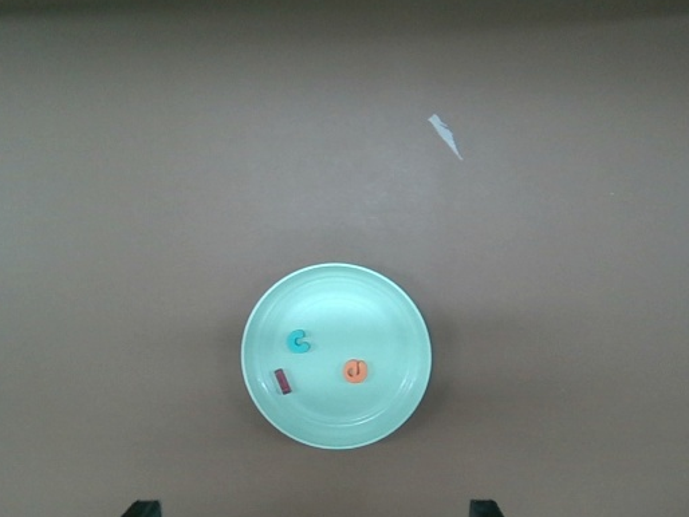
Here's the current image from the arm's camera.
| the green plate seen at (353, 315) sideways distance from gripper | right 1.3 cm |
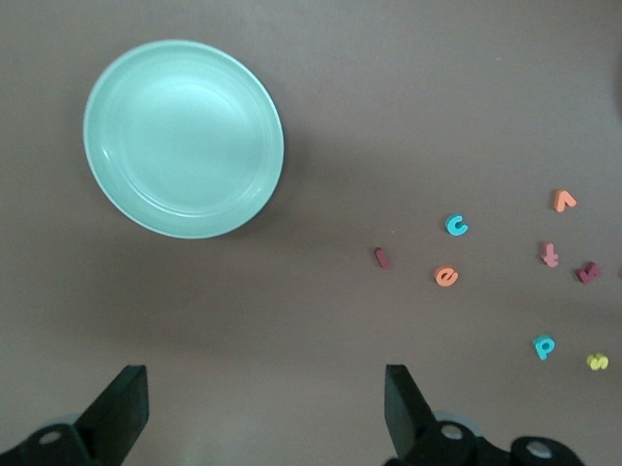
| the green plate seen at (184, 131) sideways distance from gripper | left 10.3 cm |
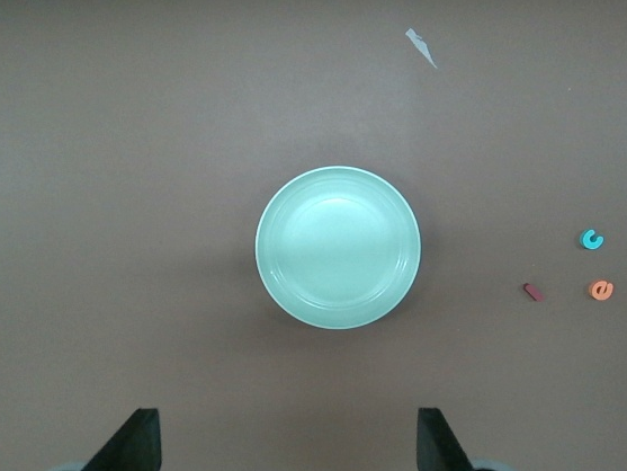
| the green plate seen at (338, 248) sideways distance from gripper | right 3.5 cm |
